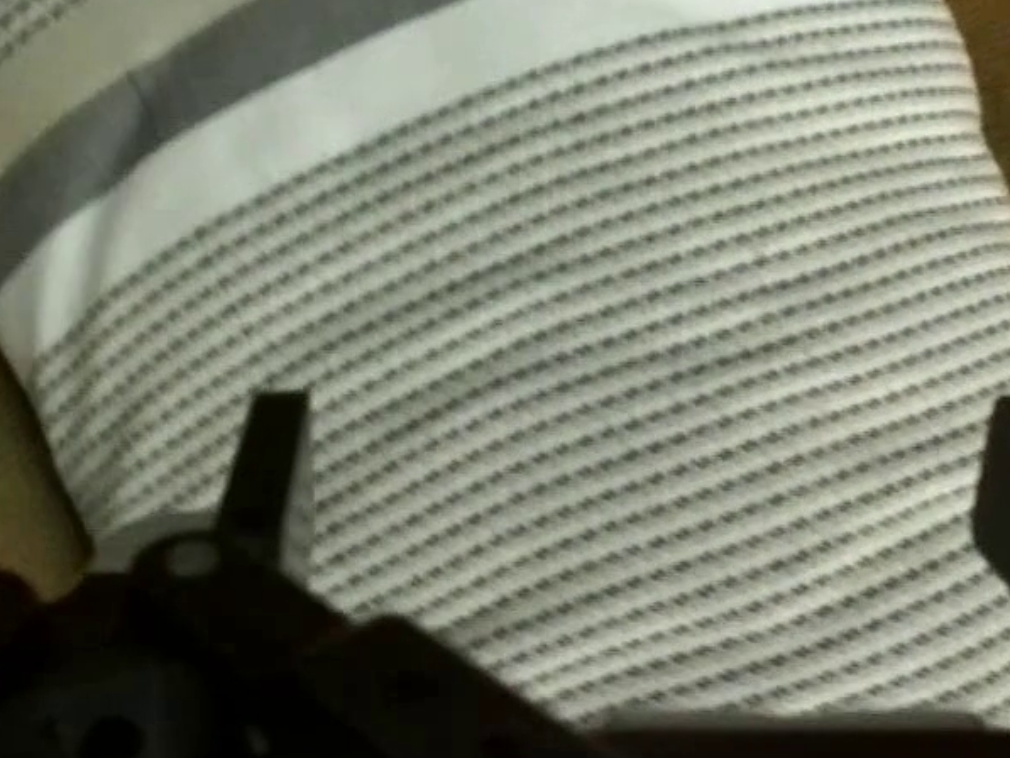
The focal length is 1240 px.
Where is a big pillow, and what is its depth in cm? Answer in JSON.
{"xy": [401, 44], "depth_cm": 31.9}
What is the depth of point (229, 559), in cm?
11.5
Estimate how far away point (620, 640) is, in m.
0.30
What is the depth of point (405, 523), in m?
0.31
